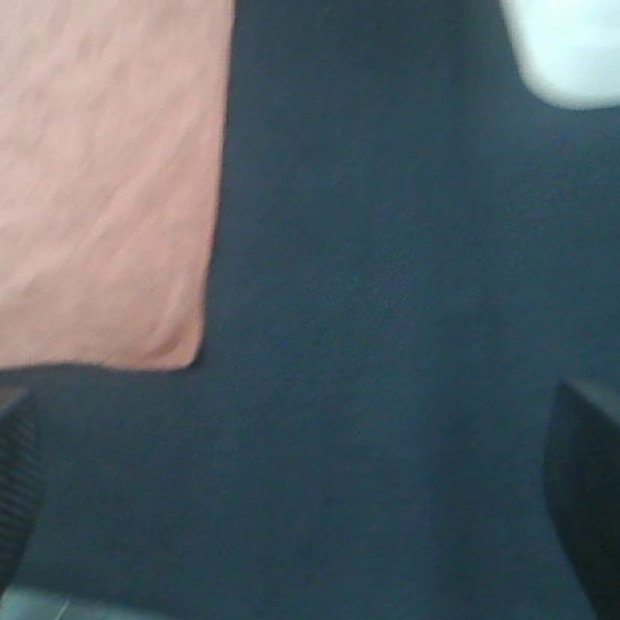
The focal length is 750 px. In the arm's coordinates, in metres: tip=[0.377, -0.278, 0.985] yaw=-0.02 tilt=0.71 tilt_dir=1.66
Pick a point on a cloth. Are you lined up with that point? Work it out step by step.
Cloth: at (20, 66)
Spot straight below the gripper: (328, 488)
Error right in the image ≈ -0.187 m
Error up in the image ≈ 0.253 m
Image right, in the arm's axes = (cos(yaw), sin(yaw)) = (cos(-0.02), sin(-0.02)) = (1.000, -0.020)
Image up, in the arm's axes = (-sin(yaw), cos(yaw)) = (0.020, 1.000)
Move = error right × image right + error up × image up = -0.187 × (1.000, -0.020) + 0.253 × (0.020, 1.000) = (-0.182, 0.257) m
Goal = tip + move = (0.377, -0.278) + (-0.182, 0.257) = (0.195, -0.021) m
Distance to move = √((-0.182)² + 0.257²) = 0.315 m
Lined up (within 0.02 m)? 0.315 ≥ 0.02, so no
